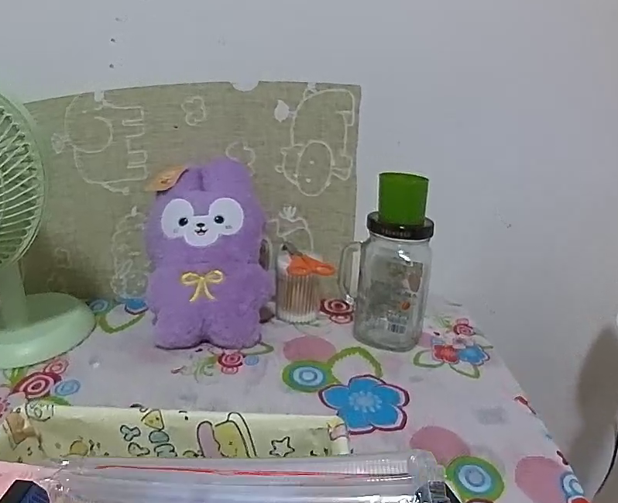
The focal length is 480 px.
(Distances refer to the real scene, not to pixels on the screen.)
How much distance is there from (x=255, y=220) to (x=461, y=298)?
1.052 ft

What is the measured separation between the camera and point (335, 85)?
22.37 inches

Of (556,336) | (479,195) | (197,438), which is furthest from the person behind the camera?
(556,336)

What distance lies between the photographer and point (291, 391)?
1.428ft

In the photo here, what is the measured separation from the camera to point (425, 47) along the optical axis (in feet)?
1.83

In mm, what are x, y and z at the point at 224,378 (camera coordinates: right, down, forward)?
(-82, 123, 448)

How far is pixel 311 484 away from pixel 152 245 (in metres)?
0.46

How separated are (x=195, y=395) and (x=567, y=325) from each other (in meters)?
0.60

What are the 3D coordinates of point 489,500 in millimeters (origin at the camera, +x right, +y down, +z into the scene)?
(145, 177, 309)

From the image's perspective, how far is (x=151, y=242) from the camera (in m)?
0.52

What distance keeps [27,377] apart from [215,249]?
0.25 metres

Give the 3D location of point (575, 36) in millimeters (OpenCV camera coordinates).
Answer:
(386, -323, 557)

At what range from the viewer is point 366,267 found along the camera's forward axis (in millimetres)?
506

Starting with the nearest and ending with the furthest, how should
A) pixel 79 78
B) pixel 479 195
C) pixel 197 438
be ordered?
pixel 197 438 < pixel 79 78 < pixel 479 195

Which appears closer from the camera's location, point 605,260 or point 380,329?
point 380,329

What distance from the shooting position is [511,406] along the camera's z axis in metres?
0.43

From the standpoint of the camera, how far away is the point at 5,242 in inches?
15.42

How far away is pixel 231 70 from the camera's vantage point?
0.55 metres

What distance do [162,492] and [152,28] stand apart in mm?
563

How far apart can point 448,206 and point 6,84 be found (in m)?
0.60

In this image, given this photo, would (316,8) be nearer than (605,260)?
Yes

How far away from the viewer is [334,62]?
0.56m

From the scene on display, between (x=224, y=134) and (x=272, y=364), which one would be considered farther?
(x=224, y=134)
